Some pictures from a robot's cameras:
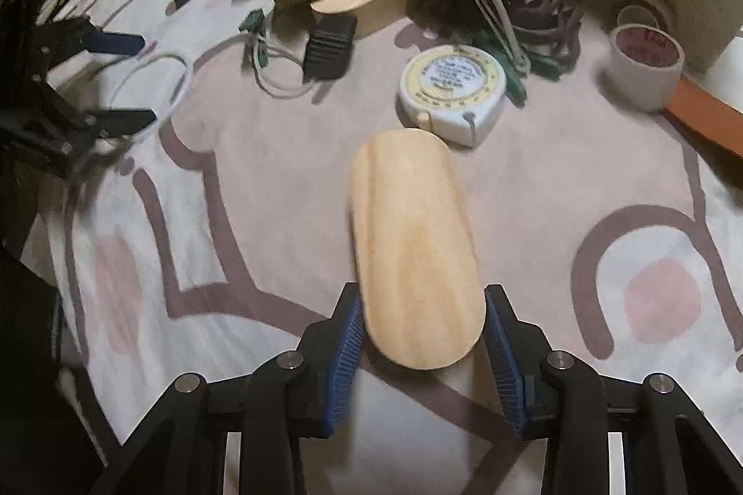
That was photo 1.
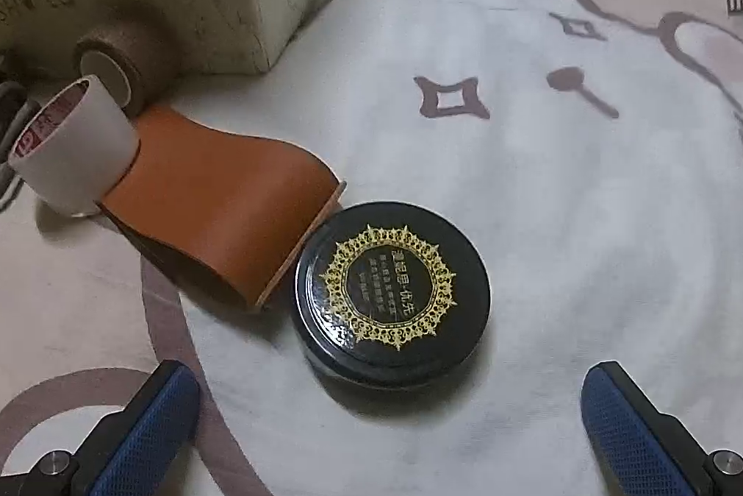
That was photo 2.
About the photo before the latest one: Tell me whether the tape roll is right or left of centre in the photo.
Right.
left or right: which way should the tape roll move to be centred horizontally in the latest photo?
Right.
